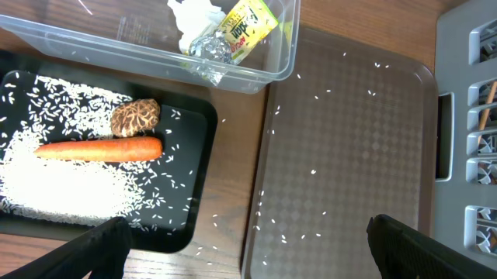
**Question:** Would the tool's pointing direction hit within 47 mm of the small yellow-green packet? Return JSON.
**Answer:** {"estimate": false}

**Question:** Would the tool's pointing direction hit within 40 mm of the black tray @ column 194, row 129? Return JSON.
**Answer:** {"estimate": false}

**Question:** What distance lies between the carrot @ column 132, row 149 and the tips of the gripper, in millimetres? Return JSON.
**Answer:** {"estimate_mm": 249}

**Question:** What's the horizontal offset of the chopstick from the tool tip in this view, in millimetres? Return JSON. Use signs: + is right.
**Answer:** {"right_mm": 346}

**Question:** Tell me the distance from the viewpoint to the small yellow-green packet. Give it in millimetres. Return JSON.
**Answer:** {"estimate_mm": 333}

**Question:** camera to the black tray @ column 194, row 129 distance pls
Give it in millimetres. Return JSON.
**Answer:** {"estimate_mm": 340}

